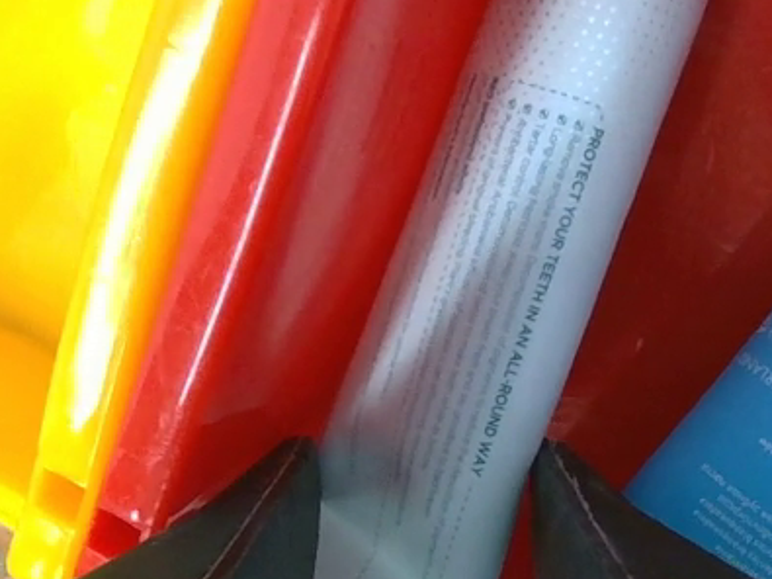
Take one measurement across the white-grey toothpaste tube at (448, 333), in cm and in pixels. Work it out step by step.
True size ~ 3.0 cm
Endpoints: (374, 308), (566, 375)
Size in pixels = sqrt((566 - 374)**2 + (375 - 308)**2) = 203 px
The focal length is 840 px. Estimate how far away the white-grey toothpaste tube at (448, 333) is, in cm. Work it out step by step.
Distance from the camera = focal length * true size / size in pixels = 840 * 3.0 / 203 = 12.4 cm
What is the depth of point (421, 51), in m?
0.11
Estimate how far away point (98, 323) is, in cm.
9.9
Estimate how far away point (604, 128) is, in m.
0.12
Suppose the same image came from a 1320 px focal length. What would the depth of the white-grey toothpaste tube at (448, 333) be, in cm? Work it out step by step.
Distance from the camera = focal length * true size / size in pixels = 1320 * 3.0 / 203 = 19.5 cm
